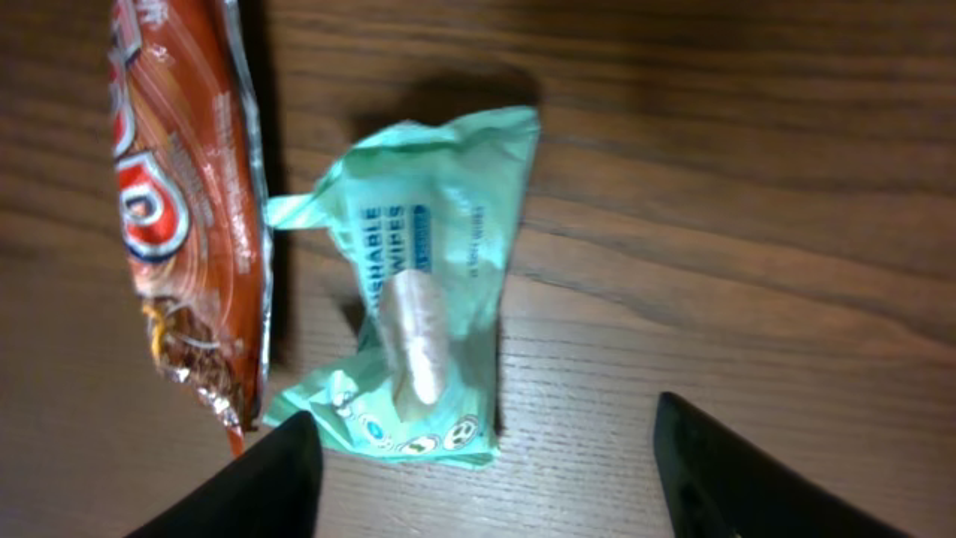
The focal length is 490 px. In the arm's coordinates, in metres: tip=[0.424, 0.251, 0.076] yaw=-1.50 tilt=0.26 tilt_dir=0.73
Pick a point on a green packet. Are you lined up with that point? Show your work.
Green packet: at (413, 201)
Where the gripper would land: (511, 313)
Error right in the image ≈ -0.024 m
Error up in the image ≈ 0.043 m
Image right, in the arm's axes = (cos(yaw), sin(yaw)) = (cos(-1.50), sin(-1.50)) = (0.071, -0.997)
Image up, in the arm's axes = (-sin(yaw), cos(yaw)) = (0.997, 0.071)
Move = error right · image right + error up · image up = -0.024 · (0.071, -0.997) + 0.043 · (0.997, 0.071) = (0.041, 0.027) m
Goal = tip + move = (0.424, 0.251) + (0.041, 0.027) = (0.465, 0.278) m
Distance to move = √(0.041² + 0.027²) = 0.049 m
Lined up (within 0.02 m)? 0.049 ≥ 0.02, so no
